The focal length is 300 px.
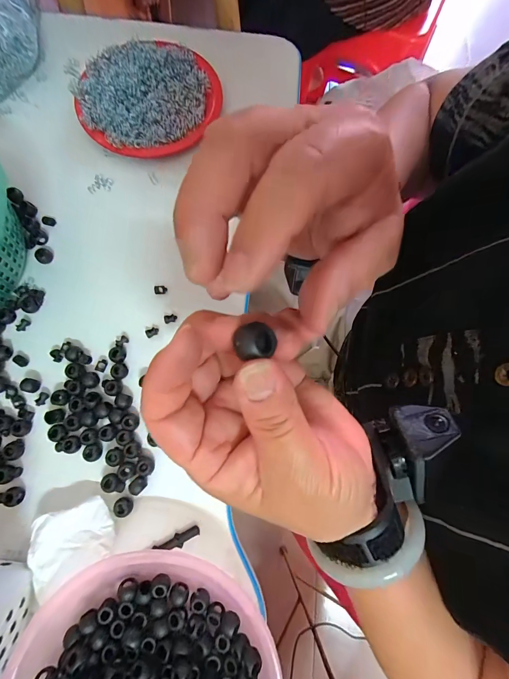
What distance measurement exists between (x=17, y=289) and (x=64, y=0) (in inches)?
19.37

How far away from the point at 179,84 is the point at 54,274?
0.270 metres

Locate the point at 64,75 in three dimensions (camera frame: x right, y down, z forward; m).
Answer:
(-0.230, -0.319, 0.364)

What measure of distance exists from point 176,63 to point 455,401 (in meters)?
0.464

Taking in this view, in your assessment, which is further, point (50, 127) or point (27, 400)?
point (50, 127)

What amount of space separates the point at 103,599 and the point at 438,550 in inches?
10.07

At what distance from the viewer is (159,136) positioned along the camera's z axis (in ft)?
1.129

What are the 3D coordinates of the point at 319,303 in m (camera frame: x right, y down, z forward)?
(0.025, -0.014, 0.118)

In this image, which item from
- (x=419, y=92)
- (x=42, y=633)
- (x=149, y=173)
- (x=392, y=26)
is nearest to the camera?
(x=42, y=633)

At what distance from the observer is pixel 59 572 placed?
0.236 meters

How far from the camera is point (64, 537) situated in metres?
0.242

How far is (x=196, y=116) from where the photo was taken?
352 millimetres

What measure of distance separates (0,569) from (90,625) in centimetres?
8.2

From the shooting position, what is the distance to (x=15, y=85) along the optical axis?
34.8cm

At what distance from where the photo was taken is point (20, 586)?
0.745 feet

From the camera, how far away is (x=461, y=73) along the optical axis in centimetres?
26.4

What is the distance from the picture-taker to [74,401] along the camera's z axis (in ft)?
0.895

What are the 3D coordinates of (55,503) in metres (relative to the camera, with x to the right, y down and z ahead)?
(-0.174, 0.143, 0.263)

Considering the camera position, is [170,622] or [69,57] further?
[69,57]

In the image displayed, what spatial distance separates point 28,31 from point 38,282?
0.952 feet

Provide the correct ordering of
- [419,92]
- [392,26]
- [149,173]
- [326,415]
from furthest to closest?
1. [392,26]
2. [149,173]
3. [419,92]
4. [326,415]

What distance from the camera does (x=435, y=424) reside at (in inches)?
6.24

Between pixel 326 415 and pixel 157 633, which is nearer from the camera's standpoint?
pixel 326 415
